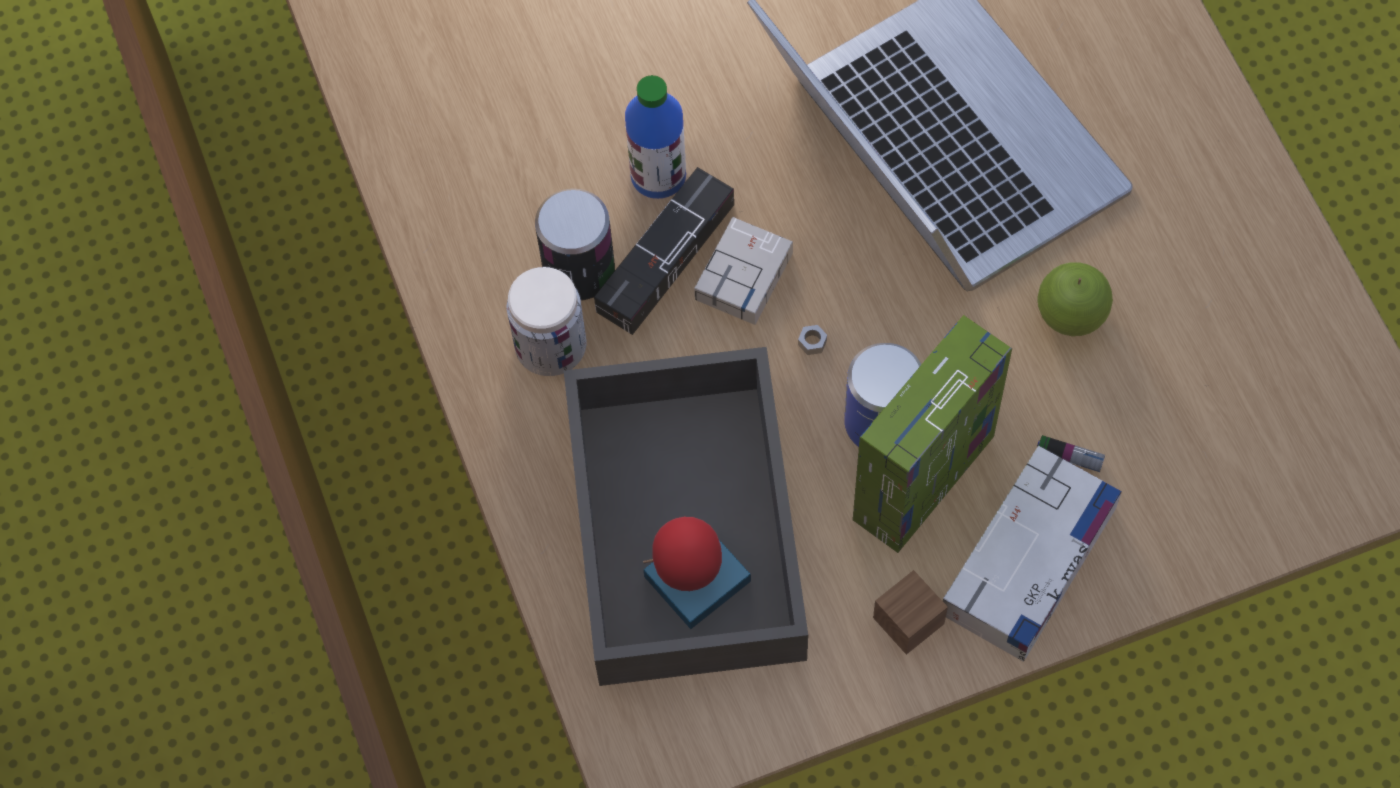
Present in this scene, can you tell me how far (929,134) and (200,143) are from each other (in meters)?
1.25

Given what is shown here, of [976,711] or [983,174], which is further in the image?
[976,711]

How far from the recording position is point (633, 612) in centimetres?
240.6

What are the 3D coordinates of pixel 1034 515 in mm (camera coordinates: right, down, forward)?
(321, 117, 2393)

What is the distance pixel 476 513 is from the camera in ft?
10.51

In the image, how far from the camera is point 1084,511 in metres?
2.39

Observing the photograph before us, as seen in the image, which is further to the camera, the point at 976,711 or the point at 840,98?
the point at 976,711

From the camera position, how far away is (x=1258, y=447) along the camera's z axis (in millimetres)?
2466

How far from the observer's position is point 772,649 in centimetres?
234.2

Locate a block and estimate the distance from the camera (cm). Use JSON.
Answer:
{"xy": [910, 612], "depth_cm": 235.1}

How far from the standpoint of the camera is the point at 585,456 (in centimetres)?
244.2

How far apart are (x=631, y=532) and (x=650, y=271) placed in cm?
27.3

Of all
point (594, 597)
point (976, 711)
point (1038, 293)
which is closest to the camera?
point (594, 597)

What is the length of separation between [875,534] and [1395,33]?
1.46 metres

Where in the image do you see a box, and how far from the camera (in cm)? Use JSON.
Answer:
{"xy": [743, 270], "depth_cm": 253.1}

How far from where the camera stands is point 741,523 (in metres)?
2.44

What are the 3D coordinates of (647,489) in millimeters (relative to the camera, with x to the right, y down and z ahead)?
(-52, 94, 2459)

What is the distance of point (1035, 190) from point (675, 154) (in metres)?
0.38

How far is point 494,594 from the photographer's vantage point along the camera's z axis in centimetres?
315.7
